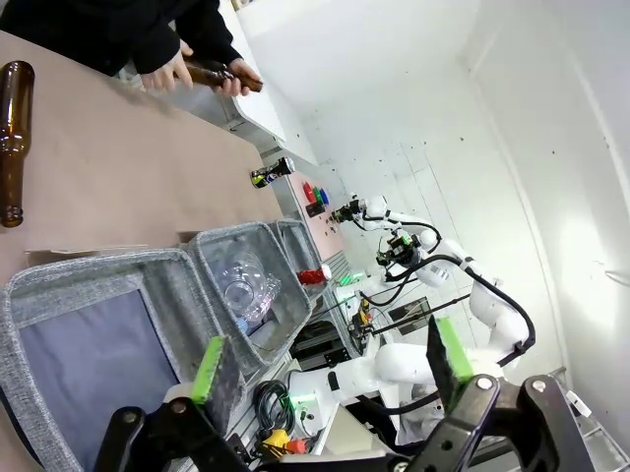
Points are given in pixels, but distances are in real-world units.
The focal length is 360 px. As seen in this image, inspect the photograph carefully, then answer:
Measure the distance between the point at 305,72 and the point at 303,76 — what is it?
0.052 m

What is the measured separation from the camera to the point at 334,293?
2092 mm

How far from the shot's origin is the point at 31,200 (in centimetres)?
30.6

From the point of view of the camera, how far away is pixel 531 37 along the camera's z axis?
178.8cm

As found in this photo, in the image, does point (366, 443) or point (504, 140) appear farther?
point (504, 140)

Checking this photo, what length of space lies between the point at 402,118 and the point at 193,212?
295.1 centimetres

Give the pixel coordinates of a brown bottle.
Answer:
[209,72]

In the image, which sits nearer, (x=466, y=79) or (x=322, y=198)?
(x=322, y=198)

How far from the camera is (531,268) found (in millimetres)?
2970

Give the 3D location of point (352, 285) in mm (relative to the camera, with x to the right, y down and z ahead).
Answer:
(224, 268, 2147)

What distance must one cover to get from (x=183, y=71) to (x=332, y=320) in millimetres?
1726

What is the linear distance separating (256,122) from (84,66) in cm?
98.9

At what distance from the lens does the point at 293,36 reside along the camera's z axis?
2.122 m

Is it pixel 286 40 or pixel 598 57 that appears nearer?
pixel 598 57

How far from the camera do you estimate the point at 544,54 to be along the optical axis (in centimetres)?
174.7

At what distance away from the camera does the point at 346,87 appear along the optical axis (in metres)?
3.010

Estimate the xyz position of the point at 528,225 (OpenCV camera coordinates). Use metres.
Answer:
(1.991, -0.150, 2.942)

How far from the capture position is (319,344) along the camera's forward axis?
2.581 meters
